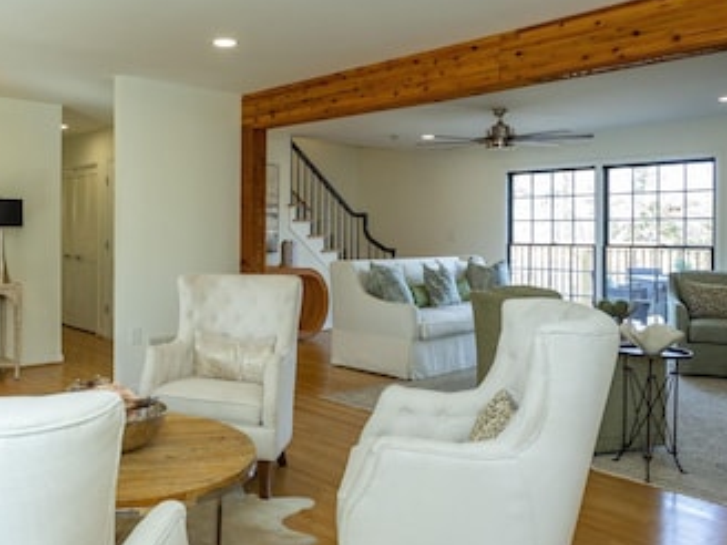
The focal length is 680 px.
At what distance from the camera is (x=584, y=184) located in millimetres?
8418

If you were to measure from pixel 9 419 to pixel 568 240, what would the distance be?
27.1 feet

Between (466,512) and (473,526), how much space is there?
0.04 m

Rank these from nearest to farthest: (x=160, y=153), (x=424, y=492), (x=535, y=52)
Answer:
(x=424, y=492) → (x=535, y=52) → (x=160, y=153)

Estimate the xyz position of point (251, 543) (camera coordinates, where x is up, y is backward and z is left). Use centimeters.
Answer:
(-108, -272, 46)

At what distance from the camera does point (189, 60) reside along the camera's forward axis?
4.38 meters

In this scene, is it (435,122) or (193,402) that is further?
(435,122)

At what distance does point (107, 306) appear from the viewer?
731 cm

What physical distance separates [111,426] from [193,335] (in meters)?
2.84

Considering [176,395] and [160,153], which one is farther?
[160,153]

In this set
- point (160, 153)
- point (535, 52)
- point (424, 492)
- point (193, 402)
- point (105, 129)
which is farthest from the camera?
point (105, 129)

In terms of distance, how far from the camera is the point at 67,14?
3306mm

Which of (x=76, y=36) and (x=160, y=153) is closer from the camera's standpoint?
(x=76, y=36)

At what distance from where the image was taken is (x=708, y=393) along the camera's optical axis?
5.81 m

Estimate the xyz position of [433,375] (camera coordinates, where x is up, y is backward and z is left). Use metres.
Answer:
(-0.87, -6.01, -0.56)

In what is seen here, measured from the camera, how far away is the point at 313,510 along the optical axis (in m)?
3.10

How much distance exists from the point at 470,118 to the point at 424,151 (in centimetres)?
246

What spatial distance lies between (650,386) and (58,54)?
405 centimetres

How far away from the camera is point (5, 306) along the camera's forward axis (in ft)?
18.2

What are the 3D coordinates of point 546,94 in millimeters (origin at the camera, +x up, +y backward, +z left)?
(1484, -5902, -1467)

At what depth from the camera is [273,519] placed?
2972mm

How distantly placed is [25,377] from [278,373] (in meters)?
3.25

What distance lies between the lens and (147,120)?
498 centimetres
